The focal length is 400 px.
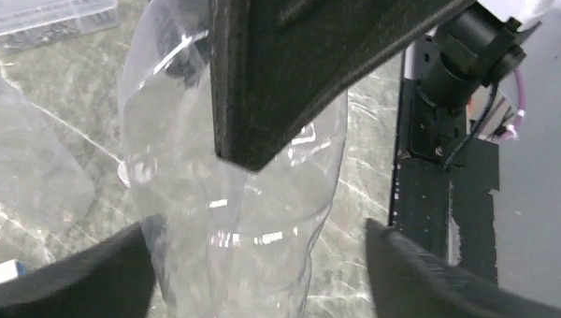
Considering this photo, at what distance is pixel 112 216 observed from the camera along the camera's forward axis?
1.267 ft

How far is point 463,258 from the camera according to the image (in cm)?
41.2

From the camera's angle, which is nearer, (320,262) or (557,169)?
(320,262)

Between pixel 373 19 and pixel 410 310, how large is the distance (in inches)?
2.63

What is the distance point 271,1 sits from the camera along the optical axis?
2.77 inches

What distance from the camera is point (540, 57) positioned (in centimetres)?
58.9

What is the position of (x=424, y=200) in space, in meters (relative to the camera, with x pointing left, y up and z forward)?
(-0.159, -0.046, 0.441)

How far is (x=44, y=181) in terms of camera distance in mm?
303

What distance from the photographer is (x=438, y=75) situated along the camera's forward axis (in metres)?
0.47

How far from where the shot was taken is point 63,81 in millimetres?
455

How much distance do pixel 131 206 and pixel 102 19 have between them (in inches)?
9.43

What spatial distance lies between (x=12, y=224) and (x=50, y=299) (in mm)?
362

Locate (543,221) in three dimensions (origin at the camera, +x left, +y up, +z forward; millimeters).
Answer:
(-298, -70, 450)

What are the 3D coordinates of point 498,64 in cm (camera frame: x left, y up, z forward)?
(-21.5, 9.3, 40.2)

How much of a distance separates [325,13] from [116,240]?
0.276ft

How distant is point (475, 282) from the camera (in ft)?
0.30

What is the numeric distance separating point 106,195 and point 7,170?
0.13 m

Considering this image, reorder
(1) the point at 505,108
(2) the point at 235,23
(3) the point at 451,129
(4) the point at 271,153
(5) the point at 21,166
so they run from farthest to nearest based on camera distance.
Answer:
(1) the point at 505,108, (3) the point at 451,129, (5) the point at 21,166, (4) the point at 271,153, (2) the point at 235,23

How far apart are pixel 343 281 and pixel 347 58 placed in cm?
33.7

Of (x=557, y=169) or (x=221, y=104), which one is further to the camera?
(x=557, y=169)

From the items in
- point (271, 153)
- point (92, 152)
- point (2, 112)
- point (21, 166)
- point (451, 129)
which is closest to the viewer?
point (271, 153)

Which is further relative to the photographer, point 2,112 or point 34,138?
point 34,138

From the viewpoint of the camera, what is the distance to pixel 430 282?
0.289 ft
